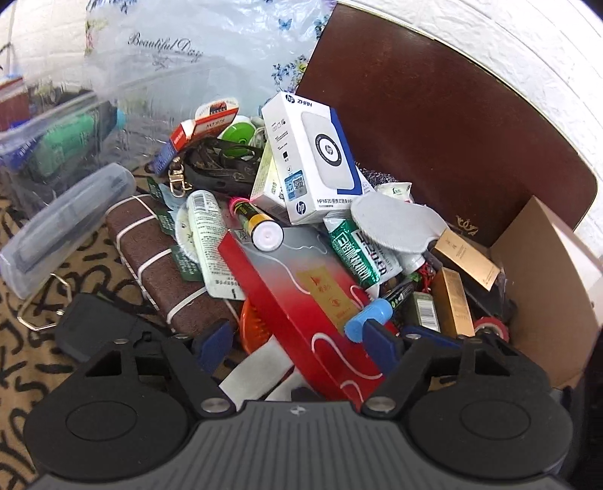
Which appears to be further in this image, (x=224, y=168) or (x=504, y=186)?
(x=504, y=186)

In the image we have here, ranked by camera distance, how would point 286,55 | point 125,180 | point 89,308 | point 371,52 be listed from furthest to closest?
point 286,55 > point 371,52 > point 125,180 > point 89,308

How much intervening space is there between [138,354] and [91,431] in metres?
0.04

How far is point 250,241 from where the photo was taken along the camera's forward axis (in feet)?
0.57

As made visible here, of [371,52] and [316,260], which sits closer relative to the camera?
[316,260]

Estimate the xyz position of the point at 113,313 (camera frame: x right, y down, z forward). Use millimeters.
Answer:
(-118, 37, 150)

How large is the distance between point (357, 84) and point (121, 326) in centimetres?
35.3

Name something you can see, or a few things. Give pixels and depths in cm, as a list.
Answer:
- red box [302,298]: 16.5 cm

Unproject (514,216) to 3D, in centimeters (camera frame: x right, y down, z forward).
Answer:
(33.1, -5.9, 33.0)

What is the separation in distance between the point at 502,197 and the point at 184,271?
41.2cm

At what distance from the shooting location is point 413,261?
10.04 inches

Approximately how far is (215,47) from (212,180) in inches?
9.71

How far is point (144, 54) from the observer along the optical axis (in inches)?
12.46

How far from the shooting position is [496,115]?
25.9cm

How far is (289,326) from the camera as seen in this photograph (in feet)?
0.49

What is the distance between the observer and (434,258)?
0.861ft

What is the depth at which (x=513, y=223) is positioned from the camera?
321mm

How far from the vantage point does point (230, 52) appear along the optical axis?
11.85 inches
